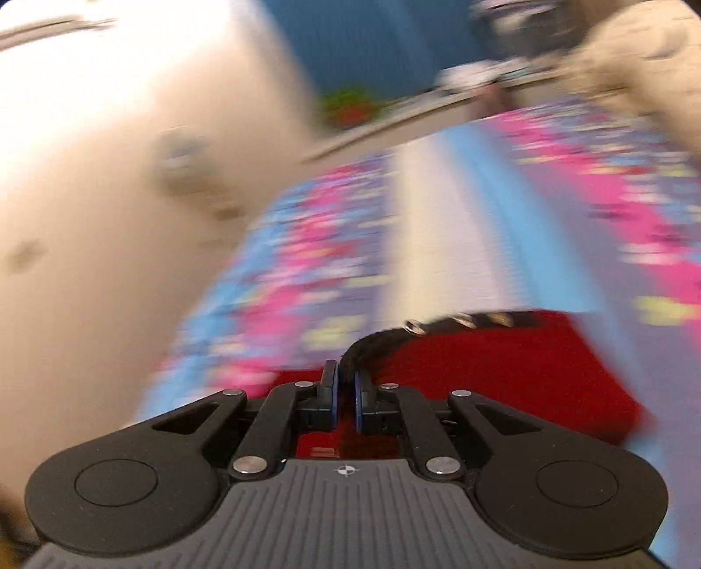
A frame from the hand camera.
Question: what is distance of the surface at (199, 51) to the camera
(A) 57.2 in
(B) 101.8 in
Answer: A

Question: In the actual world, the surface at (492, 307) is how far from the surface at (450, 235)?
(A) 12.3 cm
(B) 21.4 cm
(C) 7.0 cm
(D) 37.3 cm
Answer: B

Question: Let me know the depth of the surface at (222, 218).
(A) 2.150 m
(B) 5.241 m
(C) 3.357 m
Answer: A

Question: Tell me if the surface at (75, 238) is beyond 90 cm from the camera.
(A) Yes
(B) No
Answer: A

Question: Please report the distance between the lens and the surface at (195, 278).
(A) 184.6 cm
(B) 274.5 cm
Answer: A

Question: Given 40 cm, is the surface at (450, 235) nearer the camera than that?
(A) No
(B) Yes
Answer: A

